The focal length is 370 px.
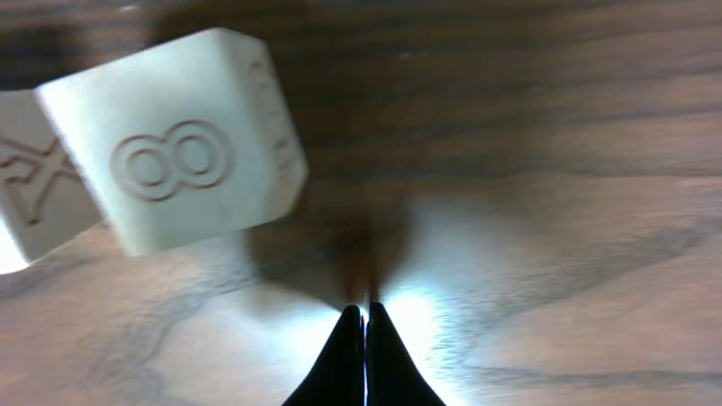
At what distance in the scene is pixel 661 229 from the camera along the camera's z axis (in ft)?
0.31

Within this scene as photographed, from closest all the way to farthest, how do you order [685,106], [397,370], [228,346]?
[397,370] < [685,106] < [228,346]

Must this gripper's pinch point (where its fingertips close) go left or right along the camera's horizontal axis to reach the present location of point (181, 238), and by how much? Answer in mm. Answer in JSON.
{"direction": "left", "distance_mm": 30}

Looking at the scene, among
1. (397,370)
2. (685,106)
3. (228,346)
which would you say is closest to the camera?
(397,370)

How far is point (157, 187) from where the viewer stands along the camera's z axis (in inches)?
2.35

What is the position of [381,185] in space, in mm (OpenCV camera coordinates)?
(6, -4, 90)

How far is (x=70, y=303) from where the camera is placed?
0.10 meters

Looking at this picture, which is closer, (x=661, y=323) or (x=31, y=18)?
(x=31, y=18)

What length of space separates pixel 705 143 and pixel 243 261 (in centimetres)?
11.7

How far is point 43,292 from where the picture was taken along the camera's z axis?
101mm

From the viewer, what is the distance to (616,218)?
9.2 centimetres

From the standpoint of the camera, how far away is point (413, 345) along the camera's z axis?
106mm

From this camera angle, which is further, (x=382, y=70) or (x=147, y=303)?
(x=147, y=303)

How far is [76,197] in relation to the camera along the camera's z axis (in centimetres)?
7.7

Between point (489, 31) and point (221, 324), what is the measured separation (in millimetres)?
102

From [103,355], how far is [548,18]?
5.83 inches

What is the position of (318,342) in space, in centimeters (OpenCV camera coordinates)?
(-1.1, 4.1, 10.6)

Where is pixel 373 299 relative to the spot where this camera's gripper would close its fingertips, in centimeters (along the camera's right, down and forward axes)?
(0.5, -0.8, 0.6)

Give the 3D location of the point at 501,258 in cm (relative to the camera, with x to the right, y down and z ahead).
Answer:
(3.8, 1.5, 9.6)

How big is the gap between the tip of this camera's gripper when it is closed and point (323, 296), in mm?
14

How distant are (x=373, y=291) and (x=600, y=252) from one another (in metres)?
0.06

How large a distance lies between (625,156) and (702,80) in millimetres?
21

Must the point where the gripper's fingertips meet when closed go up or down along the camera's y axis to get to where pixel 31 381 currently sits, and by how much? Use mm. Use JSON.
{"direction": "down", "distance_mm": 21}

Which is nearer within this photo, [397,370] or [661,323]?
[397,370]

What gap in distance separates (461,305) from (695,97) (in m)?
0.07

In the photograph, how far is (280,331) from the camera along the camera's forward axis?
105mm

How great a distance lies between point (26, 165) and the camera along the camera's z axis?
0.221 feet
